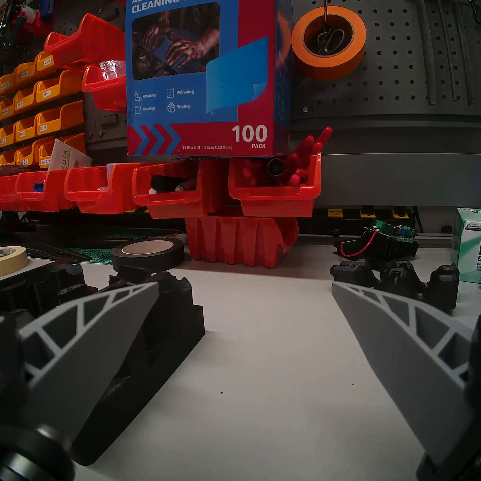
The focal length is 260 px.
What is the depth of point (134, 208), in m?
0.403
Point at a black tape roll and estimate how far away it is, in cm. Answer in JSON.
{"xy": [159, 254], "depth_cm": 35.8}
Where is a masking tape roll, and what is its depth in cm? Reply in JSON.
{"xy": [317, 66], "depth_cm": 35.8}
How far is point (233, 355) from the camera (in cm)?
18.5
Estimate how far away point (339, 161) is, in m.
0.402
